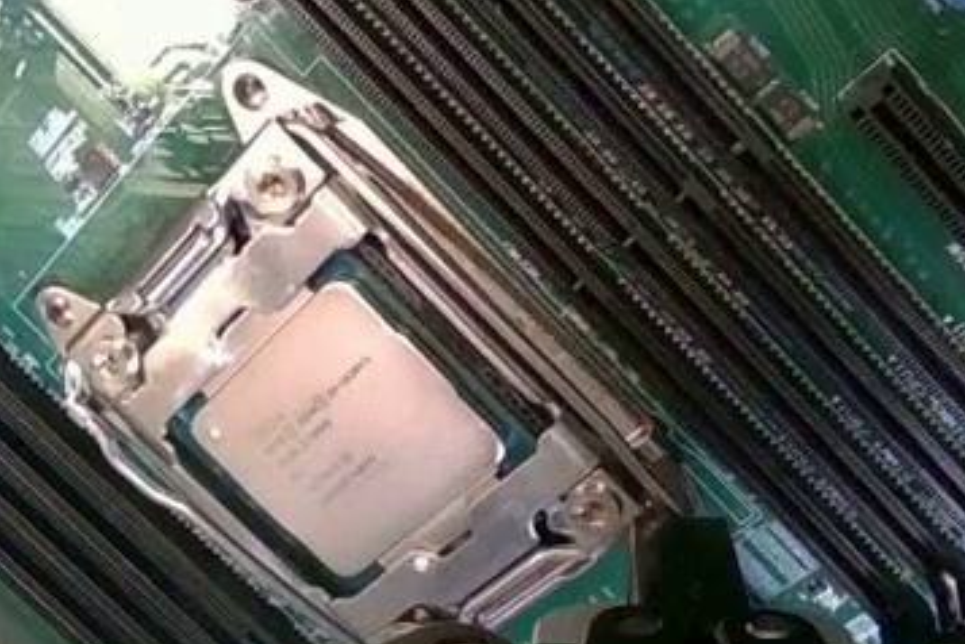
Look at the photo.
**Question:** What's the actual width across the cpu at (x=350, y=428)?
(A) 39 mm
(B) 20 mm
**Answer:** A

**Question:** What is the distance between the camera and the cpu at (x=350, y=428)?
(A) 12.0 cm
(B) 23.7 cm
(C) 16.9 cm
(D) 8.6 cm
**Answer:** C

